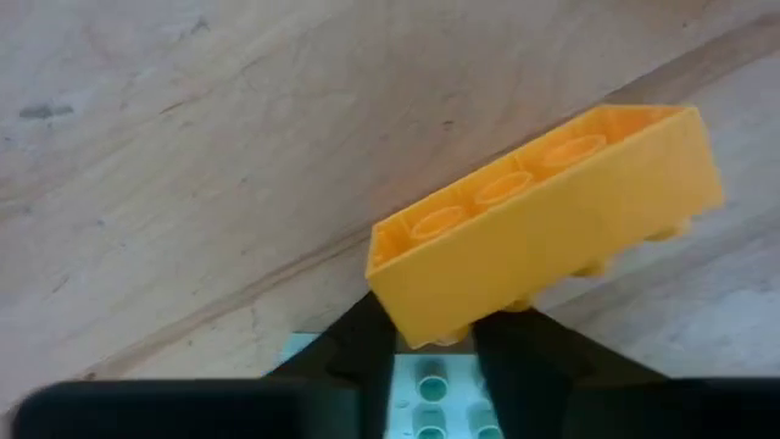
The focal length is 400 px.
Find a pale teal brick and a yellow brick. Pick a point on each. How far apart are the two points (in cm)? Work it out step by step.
Pale teal brick: pixel (429, 396), depth ≈ 10.7 cm
Yellow brick: pixel (544, 209), depth ≈ 6.9 cm
Gap across the image ≈ 5.3 cm
Depth gap = 10.7 − 6.9 = 3.8 cm
Straight-line distance = √(gap across the image² + depth gap²) = √(5.3² + 3.8²) = 6.5 cm
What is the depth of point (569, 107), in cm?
9.5
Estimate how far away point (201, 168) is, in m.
0.103
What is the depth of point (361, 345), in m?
0.068
